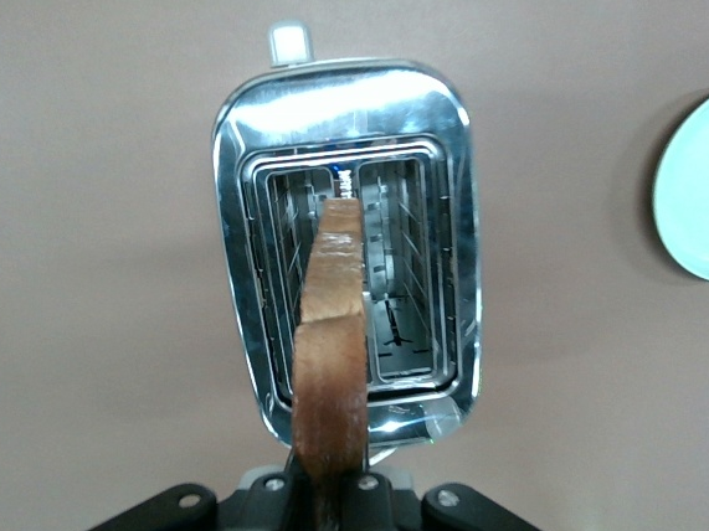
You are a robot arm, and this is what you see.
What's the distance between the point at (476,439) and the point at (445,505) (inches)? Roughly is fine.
It comes to 19 inches.
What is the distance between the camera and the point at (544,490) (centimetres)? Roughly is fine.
56 centimetres from the camera.
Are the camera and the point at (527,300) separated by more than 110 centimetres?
no
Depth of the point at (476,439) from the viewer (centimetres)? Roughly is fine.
Looks like 54 centimetres.
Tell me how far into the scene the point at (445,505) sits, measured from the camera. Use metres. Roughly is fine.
It's about 0.11 metres away.
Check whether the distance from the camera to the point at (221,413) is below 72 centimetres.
yes
